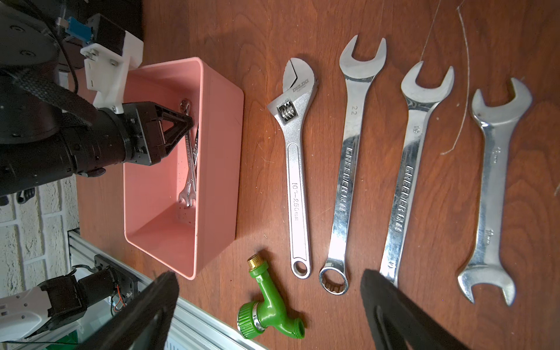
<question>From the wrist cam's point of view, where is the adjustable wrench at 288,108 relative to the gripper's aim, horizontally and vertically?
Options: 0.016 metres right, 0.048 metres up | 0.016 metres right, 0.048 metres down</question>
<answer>0.016 metres right, 0.048 metres up</answer>
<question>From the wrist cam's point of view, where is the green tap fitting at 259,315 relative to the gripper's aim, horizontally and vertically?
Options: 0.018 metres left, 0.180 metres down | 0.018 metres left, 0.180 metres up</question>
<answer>0.018 metres left, 0.180 metres down</answer>
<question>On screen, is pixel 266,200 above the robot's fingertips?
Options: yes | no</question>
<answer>yes</answer>
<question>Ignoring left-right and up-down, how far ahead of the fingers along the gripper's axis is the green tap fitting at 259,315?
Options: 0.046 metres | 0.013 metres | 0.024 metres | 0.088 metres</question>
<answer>0.088 metres</answer>
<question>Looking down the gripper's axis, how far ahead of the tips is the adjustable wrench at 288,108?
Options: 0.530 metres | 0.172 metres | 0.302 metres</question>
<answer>0.172 metres</answer>
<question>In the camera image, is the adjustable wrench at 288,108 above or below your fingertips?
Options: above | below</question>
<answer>above</answer>
